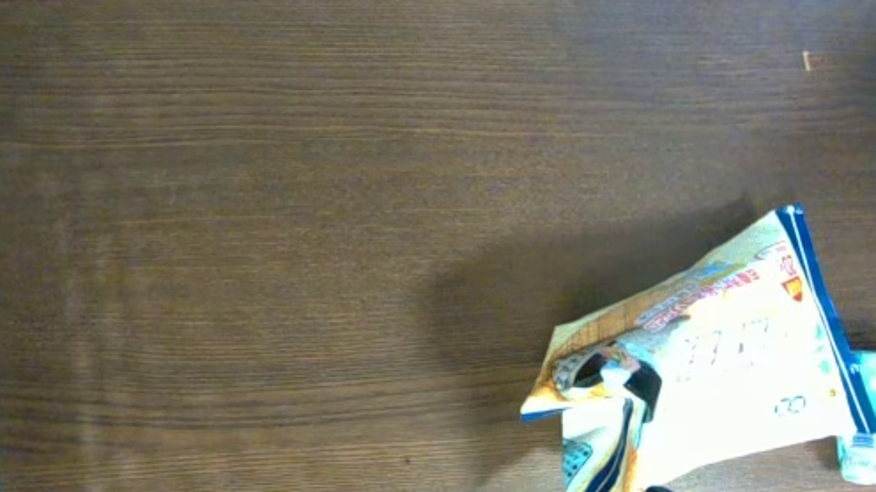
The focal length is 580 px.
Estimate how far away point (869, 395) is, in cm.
32.4
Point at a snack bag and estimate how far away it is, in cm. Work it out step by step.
Pixel: (701, 374)
Endpoints: (564, 430), (837, 316)
Span in the image = sqrt((837 - 564)^2 + (430 - 316)^2) = 296 px
Actual span: about 16.7 cm
Depth = focal length * actual span / span in the image = 580 * 16.7 / 296 = 32.7 cm
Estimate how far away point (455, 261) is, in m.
0.34
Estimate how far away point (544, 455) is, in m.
0.33
